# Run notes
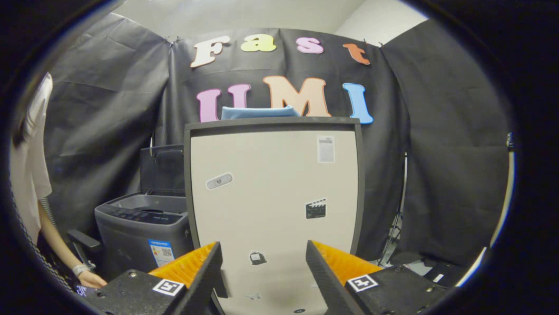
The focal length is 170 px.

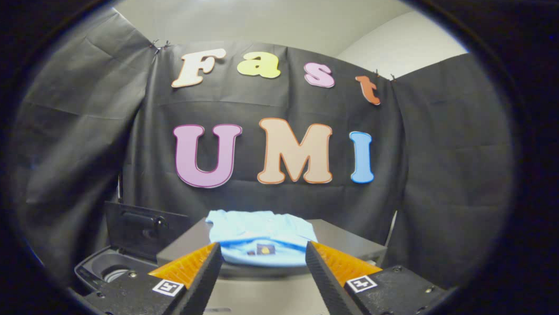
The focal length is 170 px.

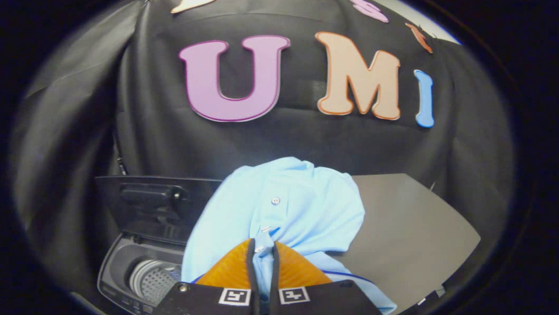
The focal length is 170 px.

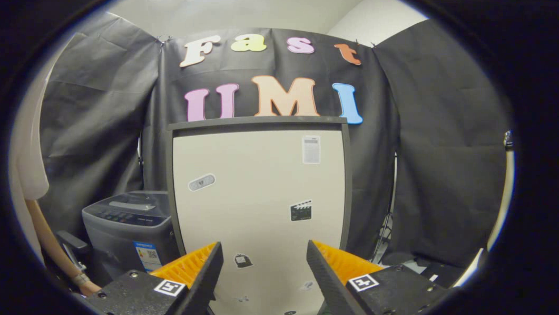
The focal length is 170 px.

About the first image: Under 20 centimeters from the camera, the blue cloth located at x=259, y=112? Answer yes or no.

no

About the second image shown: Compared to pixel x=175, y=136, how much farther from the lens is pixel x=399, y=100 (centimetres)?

31.6 centimeters, approximately.

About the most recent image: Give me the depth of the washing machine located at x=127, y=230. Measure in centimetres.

That's 24.4 centimeters.

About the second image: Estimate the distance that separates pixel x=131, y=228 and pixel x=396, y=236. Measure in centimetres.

Roughly 130.4 centimeters in a straight line.

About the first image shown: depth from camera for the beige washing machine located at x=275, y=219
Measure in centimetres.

Estimated at 30.4 centimeters.

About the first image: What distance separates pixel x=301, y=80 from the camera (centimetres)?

About 85.3 centimeters from the camera.

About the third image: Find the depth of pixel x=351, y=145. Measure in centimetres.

Estimated at 51.3 centimeters.

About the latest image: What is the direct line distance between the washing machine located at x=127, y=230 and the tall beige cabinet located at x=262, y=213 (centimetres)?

I'd say 33.0 centimeters.

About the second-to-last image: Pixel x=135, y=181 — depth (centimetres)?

Somewhere near 25.5 centimeters.

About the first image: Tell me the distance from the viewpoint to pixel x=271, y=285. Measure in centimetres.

28.5 centimeters from the camera.

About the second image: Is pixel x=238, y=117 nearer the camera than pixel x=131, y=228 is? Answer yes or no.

no

